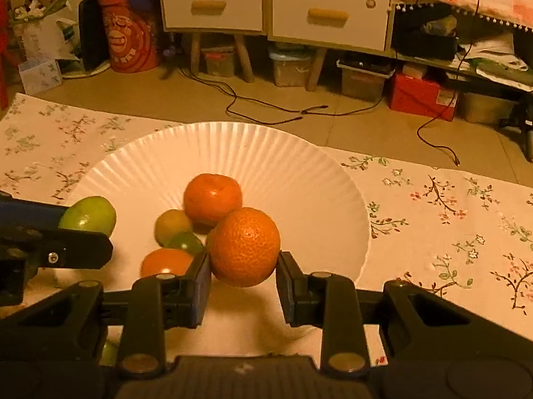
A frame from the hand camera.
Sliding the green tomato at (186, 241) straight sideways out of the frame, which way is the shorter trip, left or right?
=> Left.
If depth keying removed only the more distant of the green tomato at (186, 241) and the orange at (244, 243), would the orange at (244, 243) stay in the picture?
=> Yes.
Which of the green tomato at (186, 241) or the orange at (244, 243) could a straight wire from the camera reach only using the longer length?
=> The green tomato.
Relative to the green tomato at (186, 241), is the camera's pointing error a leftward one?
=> No.
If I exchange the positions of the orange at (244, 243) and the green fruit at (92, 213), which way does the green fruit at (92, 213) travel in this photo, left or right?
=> Right.
